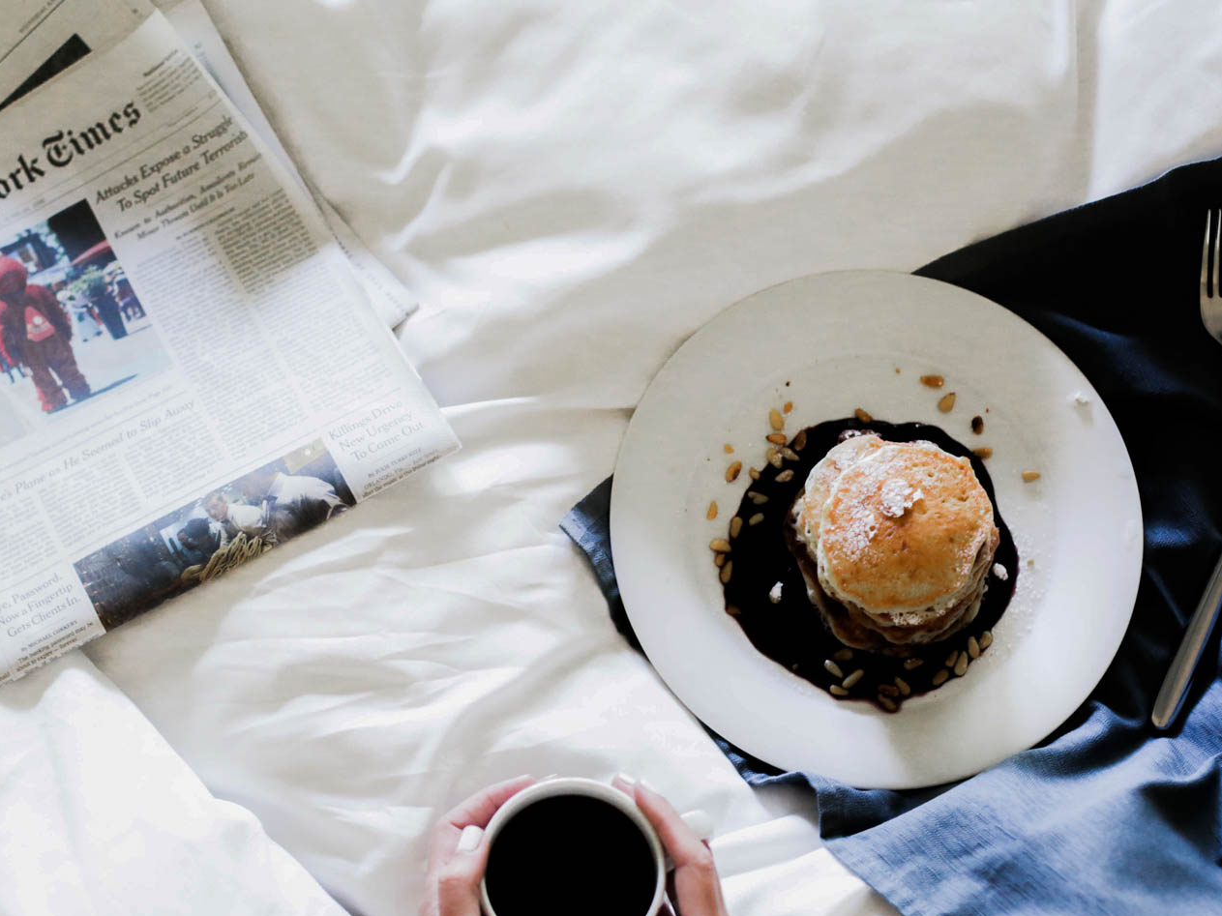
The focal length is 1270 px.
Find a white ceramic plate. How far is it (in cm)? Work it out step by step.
Location: (830, 385)
Edges: (641, 406), (1122, 631)
Span in the image = sqrt((1122 - 641)**2 + (631 - 406)**2) = 531 px
Physical span ~ 27.1 cm
Depth = focal length * physical span / span in the image = 1270 * 27.1 / 531 = 64.8 cm
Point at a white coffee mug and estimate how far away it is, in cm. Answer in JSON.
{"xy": [604, 797], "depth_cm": 54.2}
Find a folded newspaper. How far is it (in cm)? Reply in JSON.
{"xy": [64, 366], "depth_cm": 66.4}
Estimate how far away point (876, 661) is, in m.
0.648
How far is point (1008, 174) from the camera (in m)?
0.657
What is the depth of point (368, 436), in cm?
65.0
